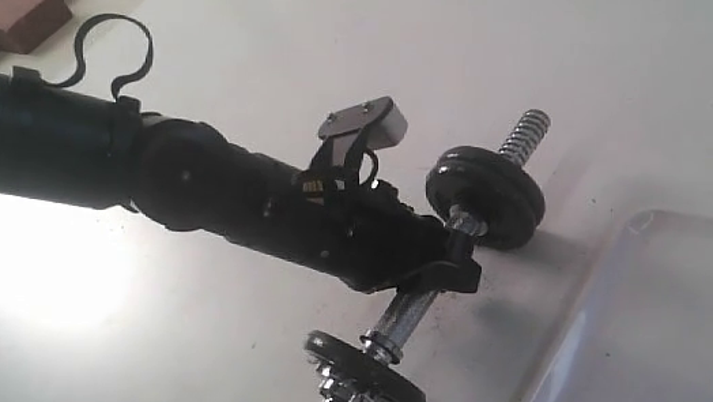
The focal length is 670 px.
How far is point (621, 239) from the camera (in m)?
0.503
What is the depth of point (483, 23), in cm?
75.5
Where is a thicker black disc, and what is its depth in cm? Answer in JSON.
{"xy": [487, 198], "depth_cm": 46.4}
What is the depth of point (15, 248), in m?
0.773
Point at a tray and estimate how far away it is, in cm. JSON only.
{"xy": [678, 395], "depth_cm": 41.6}
